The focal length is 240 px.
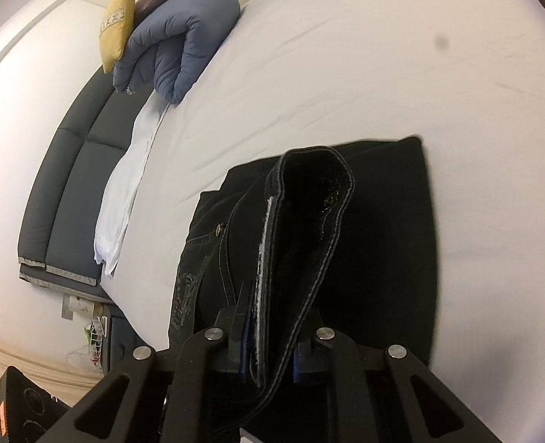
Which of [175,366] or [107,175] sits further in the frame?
[107,175]

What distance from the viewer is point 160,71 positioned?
2.848ft

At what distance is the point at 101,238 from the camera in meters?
1.104

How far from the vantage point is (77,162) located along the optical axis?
1.331 m

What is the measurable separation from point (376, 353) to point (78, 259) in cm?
191.0

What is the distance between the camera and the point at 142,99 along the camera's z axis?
1.640 m

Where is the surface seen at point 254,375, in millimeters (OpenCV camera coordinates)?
(-7, 56, 73)

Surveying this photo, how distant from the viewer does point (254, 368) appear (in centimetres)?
7.5

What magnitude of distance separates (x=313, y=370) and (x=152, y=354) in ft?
0.186

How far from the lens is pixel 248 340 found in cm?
8.1

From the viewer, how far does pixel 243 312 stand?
0.309 feet

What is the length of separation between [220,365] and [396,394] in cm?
5.8

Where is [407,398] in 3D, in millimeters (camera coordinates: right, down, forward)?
(40, 51, 46)

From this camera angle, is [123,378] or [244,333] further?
[244,333]

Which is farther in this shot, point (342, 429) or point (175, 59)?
point (175, 59)

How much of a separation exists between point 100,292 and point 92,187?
2.590 feet

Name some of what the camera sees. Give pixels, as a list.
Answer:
- black stitched denim pants (382, 219)

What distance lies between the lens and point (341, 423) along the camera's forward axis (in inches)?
1.60
